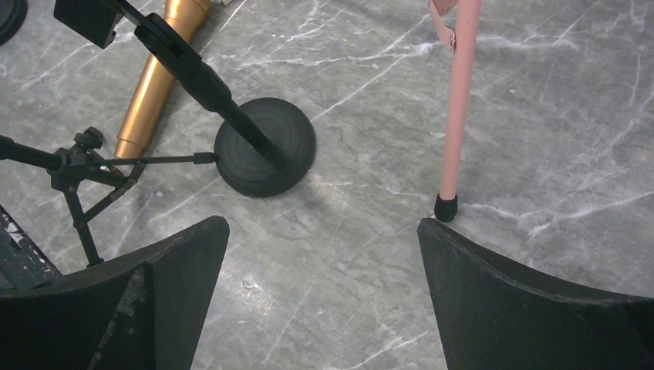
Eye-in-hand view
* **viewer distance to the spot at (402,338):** 290 millimetres.
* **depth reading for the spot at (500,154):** 318 millimetres.
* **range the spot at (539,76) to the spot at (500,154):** 93 millimetres.
